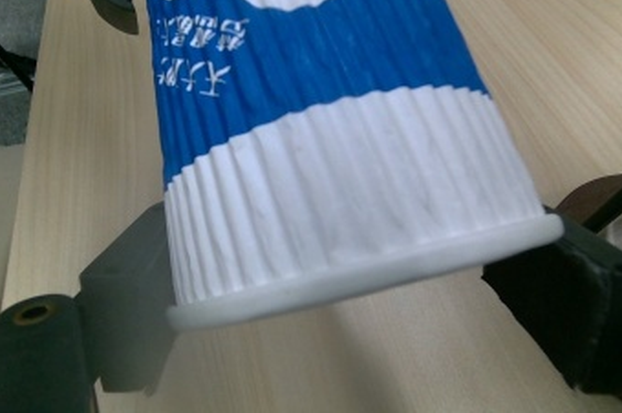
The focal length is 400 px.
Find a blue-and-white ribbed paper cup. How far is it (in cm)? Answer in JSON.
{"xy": [348, 187], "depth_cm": 5.3}
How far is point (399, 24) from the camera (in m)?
0.06
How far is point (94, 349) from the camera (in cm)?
6.4
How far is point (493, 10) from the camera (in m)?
0.27
